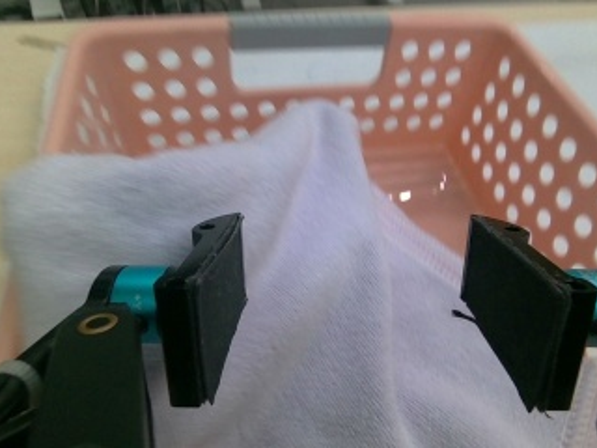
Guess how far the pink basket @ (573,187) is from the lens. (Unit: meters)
It's roughly 0.172 meters from the lens.
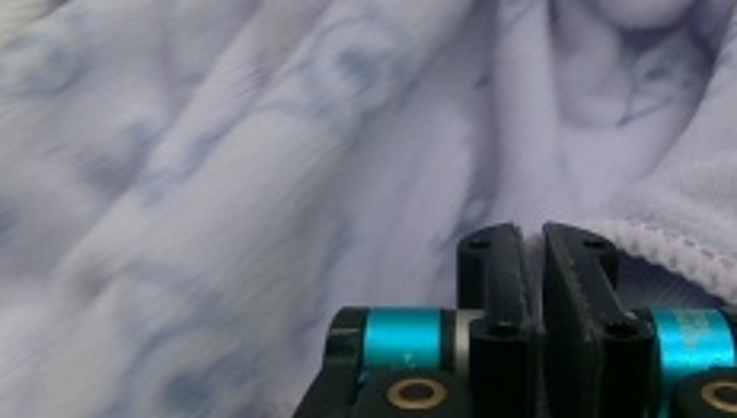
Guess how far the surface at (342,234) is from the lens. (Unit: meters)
It's roughly 0.120 meters from the lens.
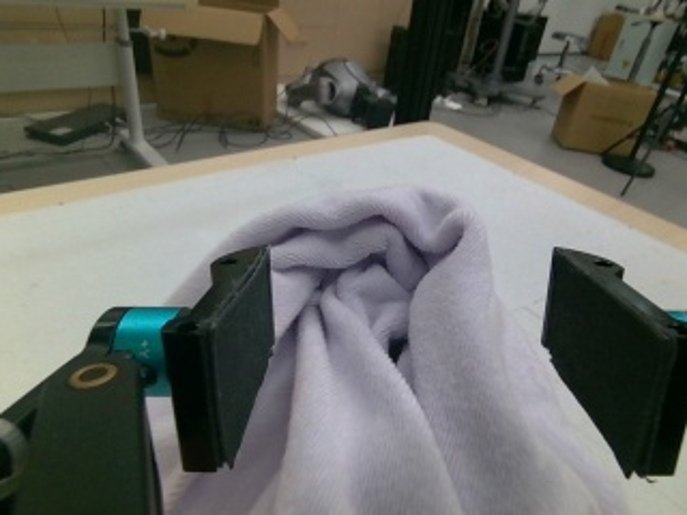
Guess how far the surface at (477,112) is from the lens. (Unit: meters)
It's roughly 2.973 meters from the lens.
